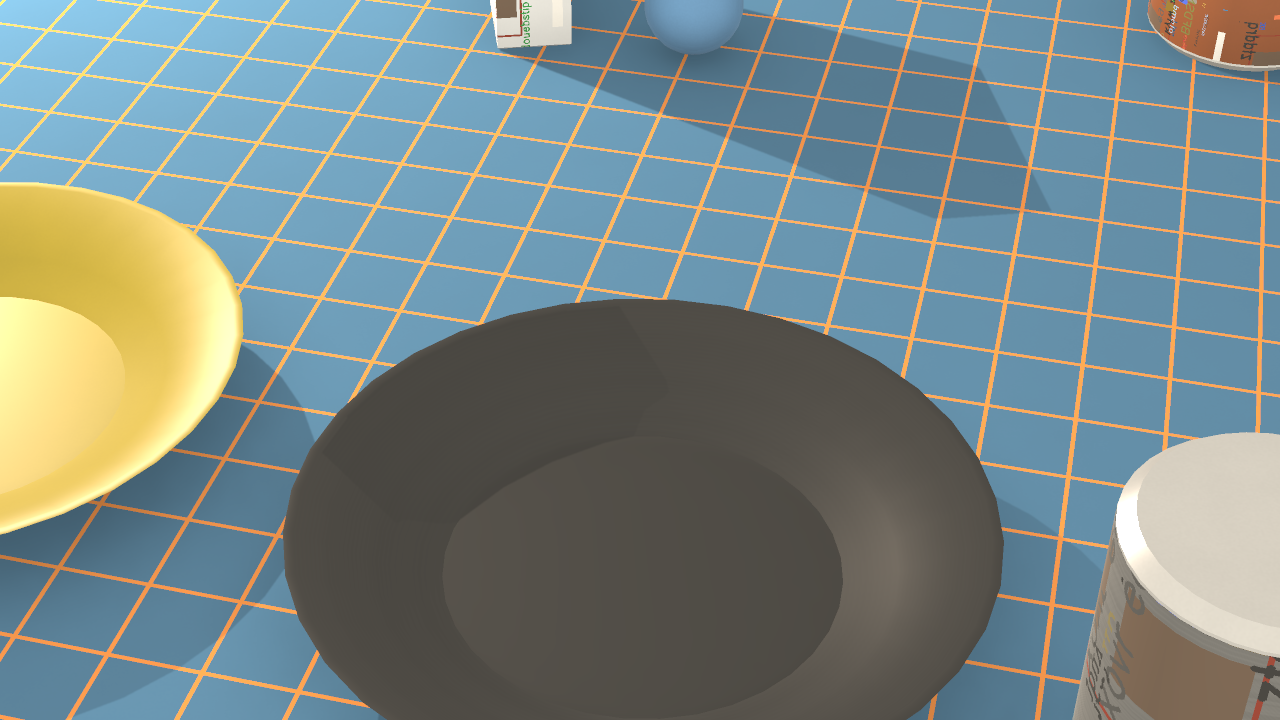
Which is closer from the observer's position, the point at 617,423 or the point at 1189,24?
the point at 617,423

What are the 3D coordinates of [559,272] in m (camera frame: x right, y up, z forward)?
(-0.028, 0.031, 0.739)

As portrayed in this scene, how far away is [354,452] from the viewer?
24.93 inches

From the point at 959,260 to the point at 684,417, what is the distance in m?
0.137

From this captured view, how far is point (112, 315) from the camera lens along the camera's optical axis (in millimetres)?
707

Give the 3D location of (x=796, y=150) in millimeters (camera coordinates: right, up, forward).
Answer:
(59, 80, 801)

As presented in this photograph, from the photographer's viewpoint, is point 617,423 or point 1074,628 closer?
point 1074,628

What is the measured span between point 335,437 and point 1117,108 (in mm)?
361

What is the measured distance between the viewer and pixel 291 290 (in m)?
0.729

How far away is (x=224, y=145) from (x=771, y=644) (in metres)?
0.325

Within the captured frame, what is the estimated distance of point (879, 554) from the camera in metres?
0.619

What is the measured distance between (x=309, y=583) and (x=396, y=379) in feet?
0.295

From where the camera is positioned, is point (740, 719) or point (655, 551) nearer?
point (740, 719)

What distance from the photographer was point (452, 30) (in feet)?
2.849

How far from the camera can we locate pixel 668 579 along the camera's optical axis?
616 millimetres

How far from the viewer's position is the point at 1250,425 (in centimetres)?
67.9

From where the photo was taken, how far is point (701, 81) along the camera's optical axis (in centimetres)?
83.9
